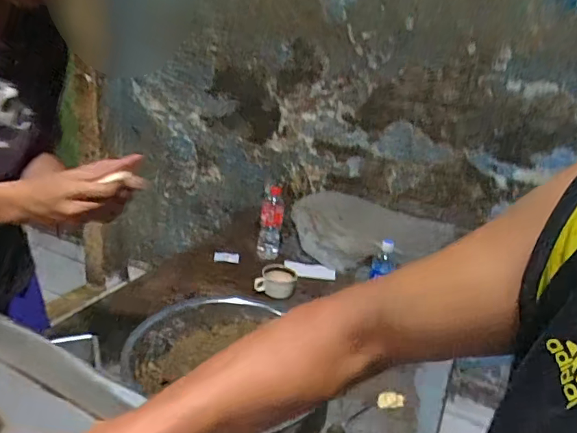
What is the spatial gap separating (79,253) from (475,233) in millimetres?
2723

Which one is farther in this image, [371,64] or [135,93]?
[135,93]

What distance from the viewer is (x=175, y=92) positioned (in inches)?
86.38

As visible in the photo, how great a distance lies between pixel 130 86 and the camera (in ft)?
7.712

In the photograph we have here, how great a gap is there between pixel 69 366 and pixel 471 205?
4.715ft

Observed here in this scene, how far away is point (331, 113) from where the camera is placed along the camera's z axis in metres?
1.847

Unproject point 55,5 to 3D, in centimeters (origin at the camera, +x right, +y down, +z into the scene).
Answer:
(-88.8, -80.5, 177.6)

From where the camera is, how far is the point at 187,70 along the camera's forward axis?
6.939 feet

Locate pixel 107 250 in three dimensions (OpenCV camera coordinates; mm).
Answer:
(-1002, 188, 2588)

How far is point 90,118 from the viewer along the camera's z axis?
2306mm

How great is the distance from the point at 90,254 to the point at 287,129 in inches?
56.74

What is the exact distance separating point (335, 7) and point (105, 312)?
1264 millimetres

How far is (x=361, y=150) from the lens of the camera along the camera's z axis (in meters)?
1.927

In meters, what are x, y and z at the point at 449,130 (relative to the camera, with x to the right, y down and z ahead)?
(0.556, -0.296, 1.608)

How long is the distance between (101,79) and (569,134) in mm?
1951

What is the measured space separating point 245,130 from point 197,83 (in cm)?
32.4

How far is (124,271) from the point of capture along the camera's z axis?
258.2cm

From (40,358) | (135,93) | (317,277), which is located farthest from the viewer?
(135,93)

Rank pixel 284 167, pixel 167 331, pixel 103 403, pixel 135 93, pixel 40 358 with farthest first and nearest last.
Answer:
pixel 135 93
pixel 284 167
pixel 167 331
pixel 40 358
pixel 103 403

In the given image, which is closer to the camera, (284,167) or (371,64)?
(371,64)

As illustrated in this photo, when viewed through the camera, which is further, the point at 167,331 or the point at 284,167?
the point at 284,167

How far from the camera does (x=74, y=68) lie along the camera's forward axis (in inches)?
80.53

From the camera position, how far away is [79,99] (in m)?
2.215
